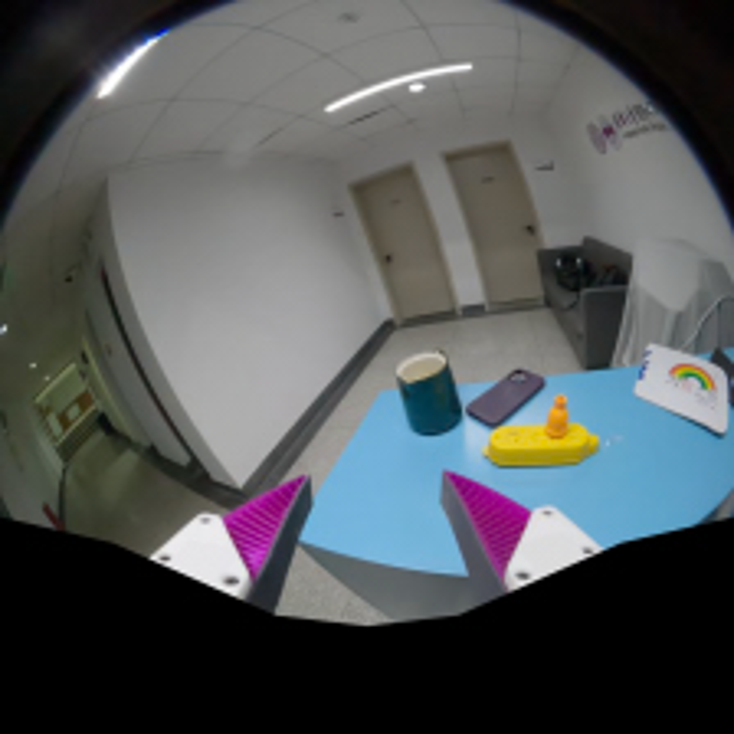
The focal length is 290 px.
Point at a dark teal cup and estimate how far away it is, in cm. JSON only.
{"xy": [430, 394], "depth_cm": 44.8}
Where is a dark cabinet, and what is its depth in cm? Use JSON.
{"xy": [594, 303], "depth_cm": 127.4}
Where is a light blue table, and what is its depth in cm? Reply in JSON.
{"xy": [388, 499], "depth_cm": 38.7}
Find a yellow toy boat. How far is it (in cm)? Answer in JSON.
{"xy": [545, 434], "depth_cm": 34.2}
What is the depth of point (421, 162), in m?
2.802
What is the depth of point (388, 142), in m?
2.788
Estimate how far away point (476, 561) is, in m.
0.083
